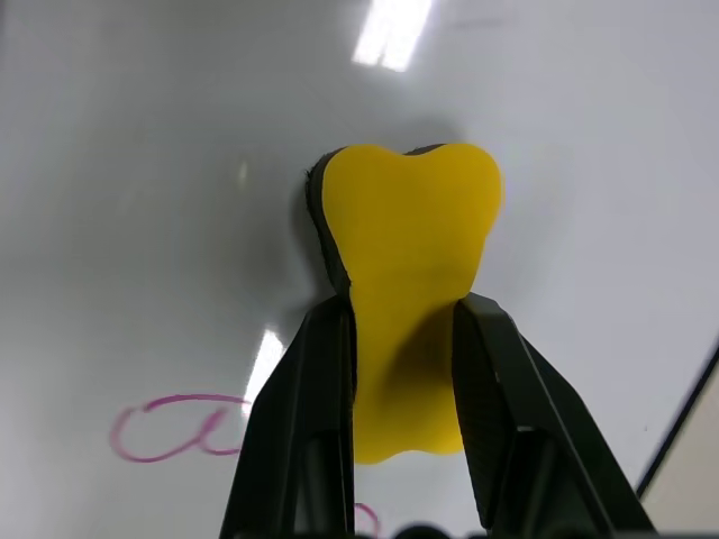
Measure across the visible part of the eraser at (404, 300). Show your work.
Physical span: about 6.3 cm
Edge pixels: (403, 154), (407, 451)
Span in pixels = sqrt((407 - 403)^2 + (451 - 154)^2) = 297 px
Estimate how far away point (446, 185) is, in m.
0.08
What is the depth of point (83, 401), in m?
0.11
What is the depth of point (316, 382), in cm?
6.7
